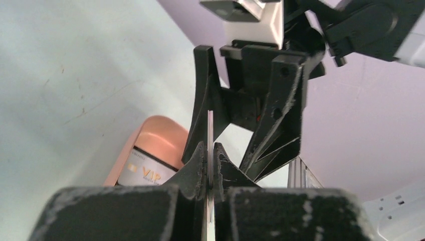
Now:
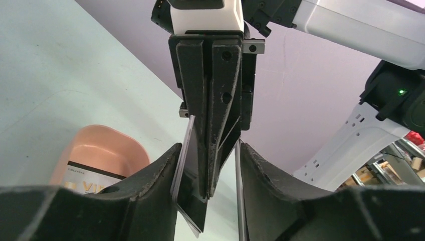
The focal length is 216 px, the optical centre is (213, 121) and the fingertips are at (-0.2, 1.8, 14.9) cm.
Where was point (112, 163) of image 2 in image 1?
[170, 154]
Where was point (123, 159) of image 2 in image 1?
[179, 153]
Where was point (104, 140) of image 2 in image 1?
[166, 132]
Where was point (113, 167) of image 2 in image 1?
[170, 158]
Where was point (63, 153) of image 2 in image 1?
[131, 138]
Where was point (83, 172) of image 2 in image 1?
[144, 158]
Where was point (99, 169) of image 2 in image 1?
[158, 158]
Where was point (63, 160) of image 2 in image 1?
[130, 144]
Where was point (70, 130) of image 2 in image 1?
[138, 117]
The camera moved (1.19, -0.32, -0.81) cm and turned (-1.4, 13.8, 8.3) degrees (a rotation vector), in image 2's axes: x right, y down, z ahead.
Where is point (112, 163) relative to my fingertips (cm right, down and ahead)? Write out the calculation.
Same point in image 1: (170, 154)
Lens distortion: small
With the camera's turn undone = (170, 154) rotated by (1.4, -13.8, -8.3) degrees = (118, 161)
Parallax in x = 118 - 112 = 6 px, too small to triangulate
Estimated depth ≈ 29.6 cm
Right of the camera ≈ -14.0 cm
Down from the camera ≈ 5.8 cm
Offset = (right, down, depth) - fingertips = (-14.0, 5.8, 29.6) - (-0.2, 1.8, 14.9) = (-13.8, 4.0, 14.7) cm
Between the fingers? no
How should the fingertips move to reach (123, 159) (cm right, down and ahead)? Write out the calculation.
Same point in image 1: (179, 153)
Lens distortion: small
With the camera's turn undone = (179, 153) rotated by (1.4, -13.8, -8.3) degrees = (128, 158)
Parallax in x = 128 - 123 = 5 px, too small to triangulate
Estimated depth ≈ 31.0 cm
Right of the camera ≈ -13.0 cm
Down from the camera ≈ 5.6 cm
Offset = (right, down, depth) - fingertips = (-13.0, 5.6, 31.0) - (-0.2, 1.8, 14.9) = (-12.8, 3.8, 16.1) cm
Between the fingers? no
